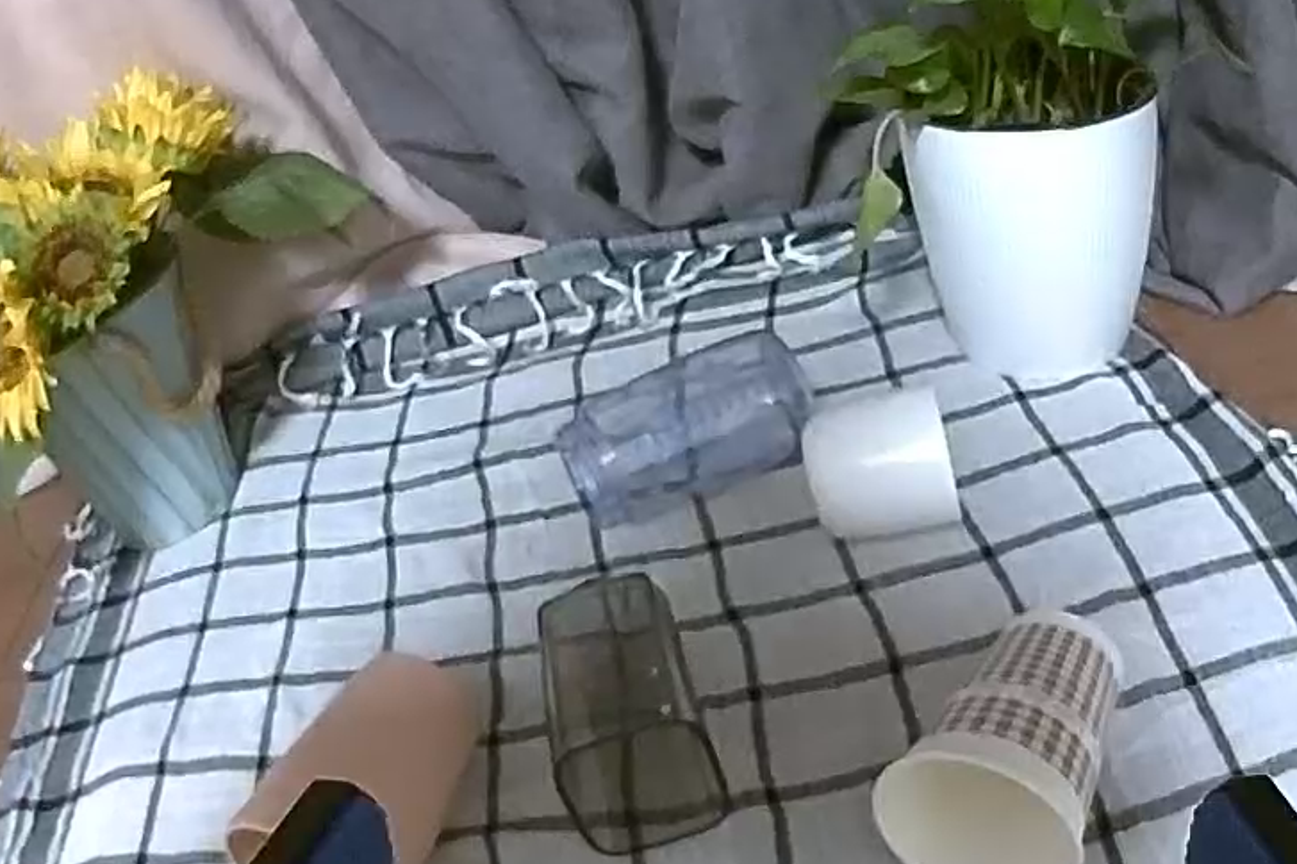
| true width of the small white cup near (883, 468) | 2.6 inches |
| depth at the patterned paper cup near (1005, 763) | 13.0 inches |
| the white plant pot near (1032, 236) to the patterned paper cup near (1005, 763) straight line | 12.0 inches |
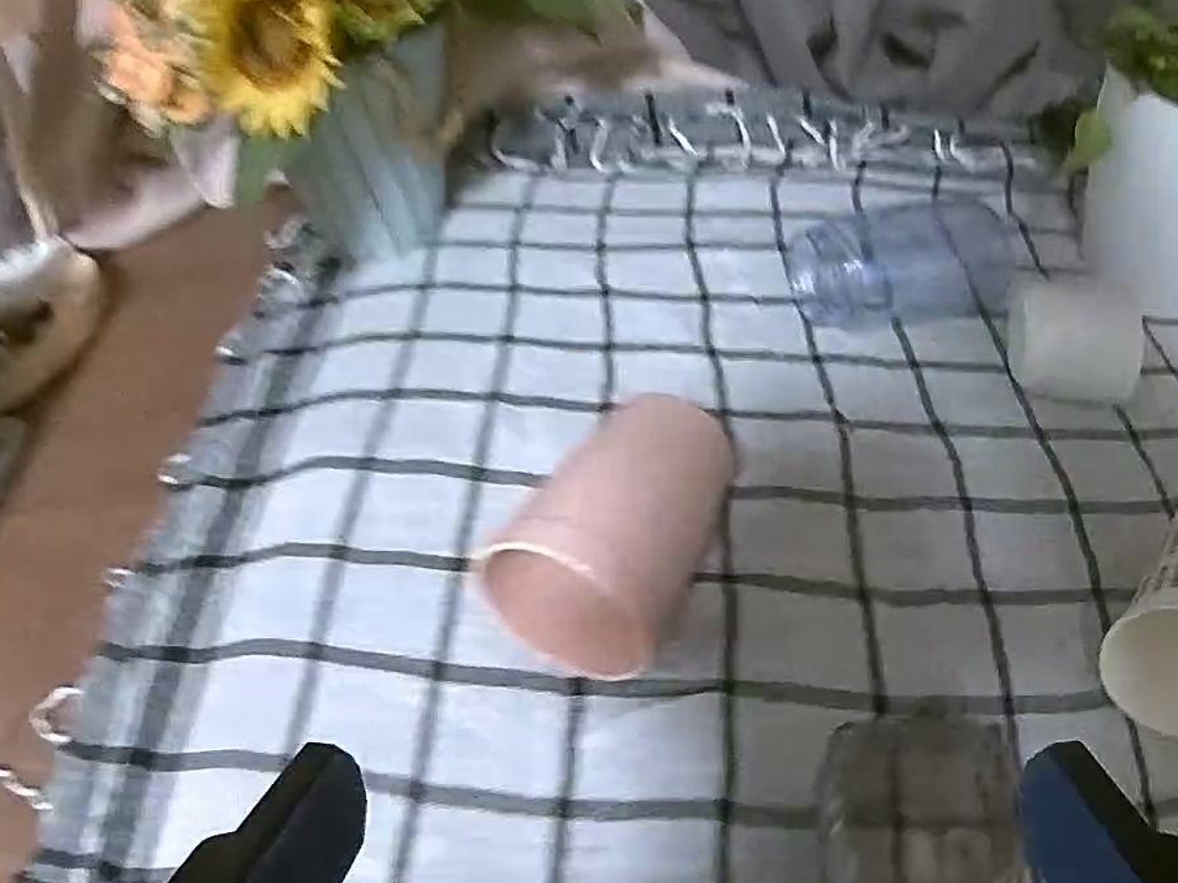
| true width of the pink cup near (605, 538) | 2.7 inches |
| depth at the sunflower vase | 17.9 inches |
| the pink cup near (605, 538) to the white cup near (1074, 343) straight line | 10.7 inches |
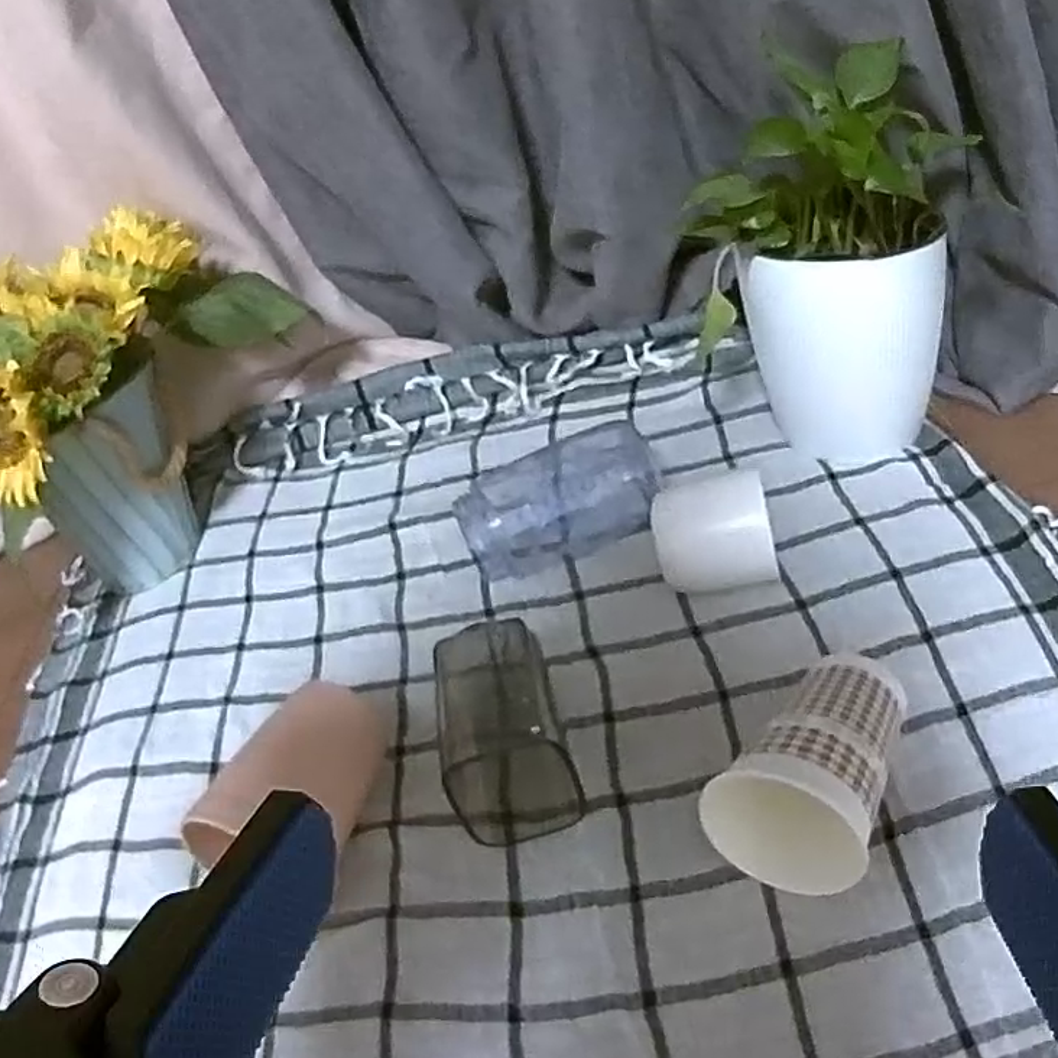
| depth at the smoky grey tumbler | 17.3 inches |
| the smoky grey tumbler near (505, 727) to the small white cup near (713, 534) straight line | 6.0 inches |
